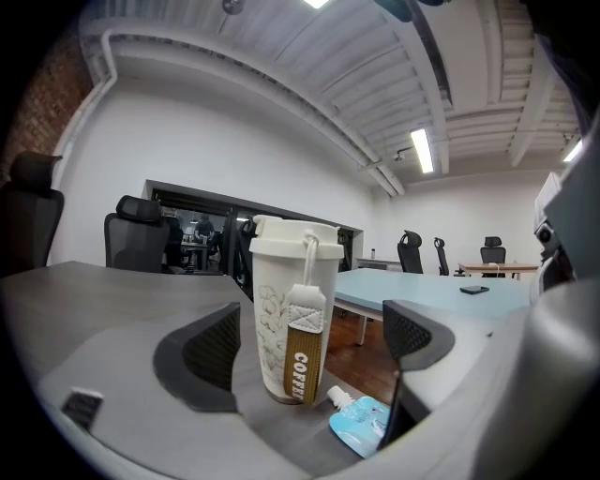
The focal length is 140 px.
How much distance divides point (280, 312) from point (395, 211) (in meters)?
3.766

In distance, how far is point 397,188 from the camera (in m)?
2.885

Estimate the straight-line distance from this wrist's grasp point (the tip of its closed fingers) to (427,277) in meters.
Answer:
1.057

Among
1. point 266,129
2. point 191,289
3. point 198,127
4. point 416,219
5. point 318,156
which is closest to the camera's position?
point 191,289

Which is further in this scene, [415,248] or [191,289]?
[415,248]

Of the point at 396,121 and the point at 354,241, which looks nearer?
the point at 396,121

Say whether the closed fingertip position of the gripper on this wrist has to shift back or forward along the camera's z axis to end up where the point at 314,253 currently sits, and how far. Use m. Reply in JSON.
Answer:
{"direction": "back", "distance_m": 0.018}

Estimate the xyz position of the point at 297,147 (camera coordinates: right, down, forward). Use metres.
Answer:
(-0.210, -1.279, 1.873)

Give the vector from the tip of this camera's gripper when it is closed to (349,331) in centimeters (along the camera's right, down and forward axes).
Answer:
(40.7, 102.7, 126.5)

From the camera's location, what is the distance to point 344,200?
2.601 meters

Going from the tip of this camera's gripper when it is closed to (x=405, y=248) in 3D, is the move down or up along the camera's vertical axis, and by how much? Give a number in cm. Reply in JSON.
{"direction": "down", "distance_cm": 7.4}

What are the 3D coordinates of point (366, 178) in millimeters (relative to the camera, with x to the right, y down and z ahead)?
(1359, -1421, 3305)

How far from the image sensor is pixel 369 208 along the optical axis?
10.936ft

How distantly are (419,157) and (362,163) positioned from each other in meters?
0.927

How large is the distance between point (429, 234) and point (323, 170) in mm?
2640

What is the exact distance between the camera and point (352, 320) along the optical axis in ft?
5.383

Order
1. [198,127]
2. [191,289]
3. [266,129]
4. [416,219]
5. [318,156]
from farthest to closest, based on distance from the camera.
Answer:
[416,219], [318,156], [266,129], [198,127], [191,289]

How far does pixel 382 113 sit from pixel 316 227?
101.73 inches

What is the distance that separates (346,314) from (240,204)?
6.522 feet

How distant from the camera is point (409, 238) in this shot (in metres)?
1.160

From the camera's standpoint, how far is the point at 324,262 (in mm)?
100

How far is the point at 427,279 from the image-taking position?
27.72 inches

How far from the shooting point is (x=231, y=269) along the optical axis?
147.1 centimetres

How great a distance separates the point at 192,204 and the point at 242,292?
143.3 centimetres

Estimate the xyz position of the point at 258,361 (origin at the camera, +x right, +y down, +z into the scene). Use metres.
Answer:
(-0.078, 0.184, 0.157)

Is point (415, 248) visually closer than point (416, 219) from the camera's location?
Yes

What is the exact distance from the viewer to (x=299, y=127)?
189.1 centimetres
